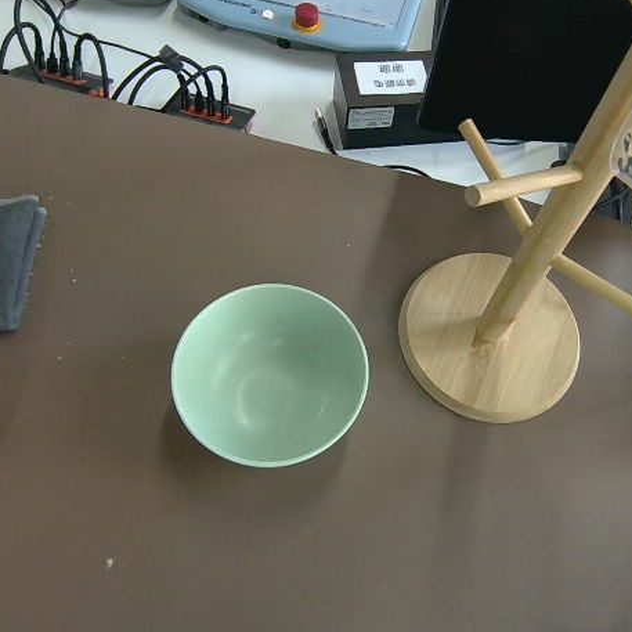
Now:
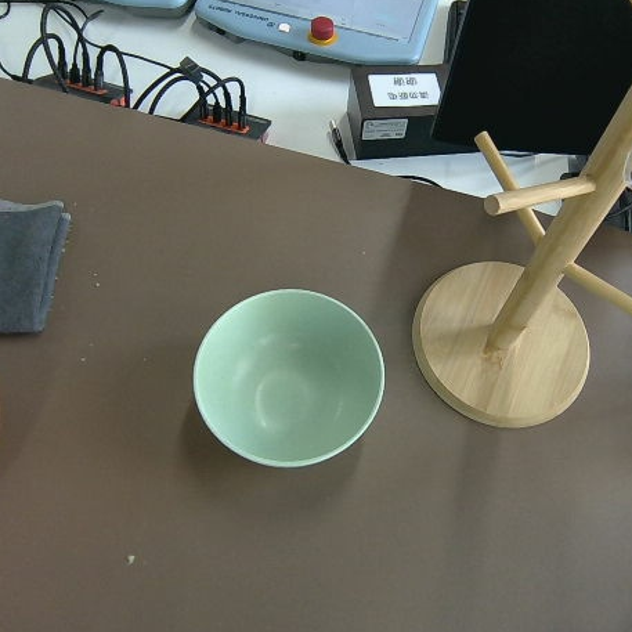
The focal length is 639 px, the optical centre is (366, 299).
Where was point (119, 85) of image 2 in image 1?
[98, 74]
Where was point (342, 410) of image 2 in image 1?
[326, 407]
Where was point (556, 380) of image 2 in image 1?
[546, 374]
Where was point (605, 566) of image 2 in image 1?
[595, 563]
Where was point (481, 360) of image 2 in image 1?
[469, 354]
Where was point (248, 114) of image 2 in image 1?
[230, 103]
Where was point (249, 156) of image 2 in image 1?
[232, 147]
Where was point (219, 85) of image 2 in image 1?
[200, 73]
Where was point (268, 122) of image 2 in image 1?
[252, 111]
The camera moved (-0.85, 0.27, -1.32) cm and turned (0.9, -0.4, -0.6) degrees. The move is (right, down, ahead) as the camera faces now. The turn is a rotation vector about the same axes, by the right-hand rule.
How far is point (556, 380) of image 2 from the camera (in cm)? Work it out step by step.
In image 1: (546, 374)
Lens distortion: small
Without the rotation = (546, 374) rotated by (-0.9, 0.4, 0.6) degrees = (550, 386)
Shift in x = 550 - 556 = -6 px, too small to triangulate
Estimated depth ≈ 52.2 cm
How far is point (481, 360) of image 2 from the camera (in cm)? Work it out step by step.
In image 1: (469, 354)
Lens distortion: small
Without the rotation = (469, 354) rotated by (-0.9, 0.4, 0.6) degrees = (473, 365)
Shift in x = 473 - 481 = -8 px, too small to triangulate
Estimated depth ≈ 52.3 cm
